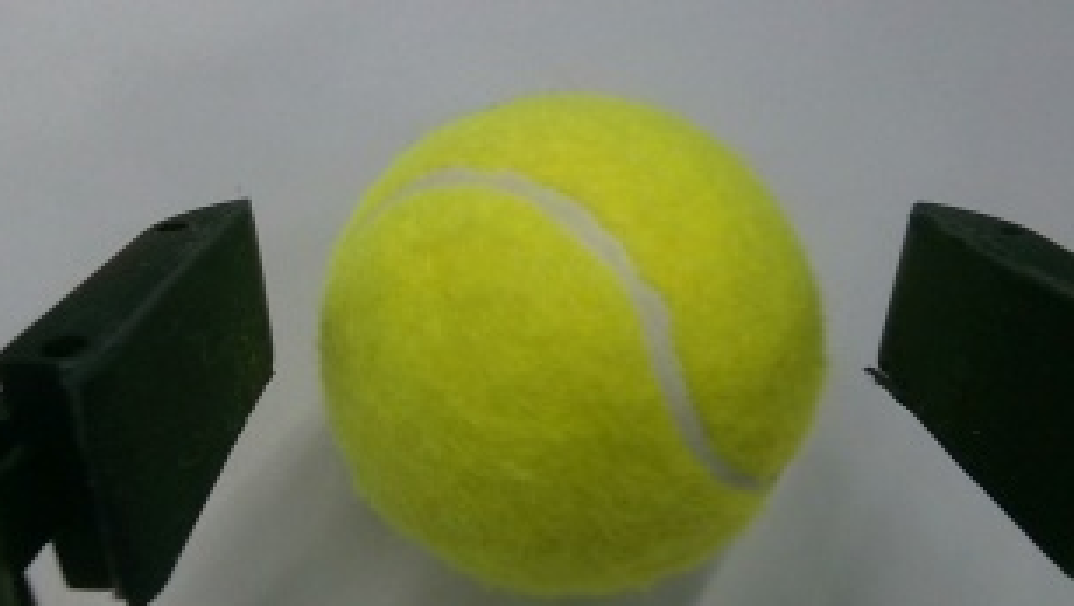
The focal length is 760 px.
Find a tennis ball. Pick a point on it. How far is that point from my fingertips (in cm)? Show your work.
Where the fingertips would meet: at (560, 275), depth ≈ 10.8 cm
Tennis ball: at (571, 348), depth ≈ 7.4 cm
Forward = object depth - fingertip depth = 7.4 - 10.8 = -3.4 cm
Right of the fingertips ≈ 0.0 cm
Down from the fingertips ≈ 0.9 cm
Straight-line distance = sqrt(forward^2 + right^2 + down^2) = sqrt((-3.4)^2 + 0.0^2 + 0.9^2) = 3.5 cm
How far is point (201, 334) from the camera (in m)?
0.083
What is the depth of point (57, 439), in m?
0.065
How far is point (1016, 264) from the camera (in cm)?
7.9
